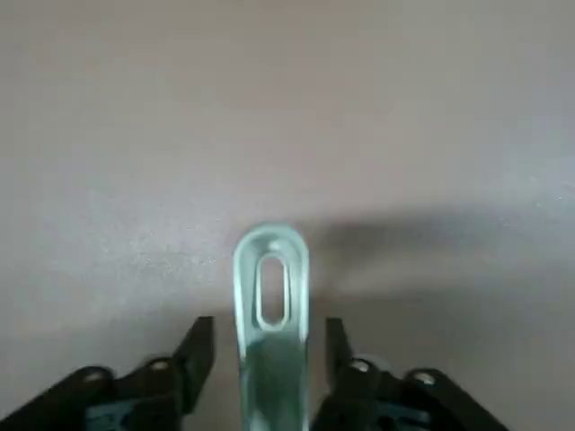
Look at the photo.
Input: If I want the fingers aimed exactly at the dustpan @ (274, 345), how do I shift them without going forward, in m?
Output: 0.002 m to the right, 0.003 m down
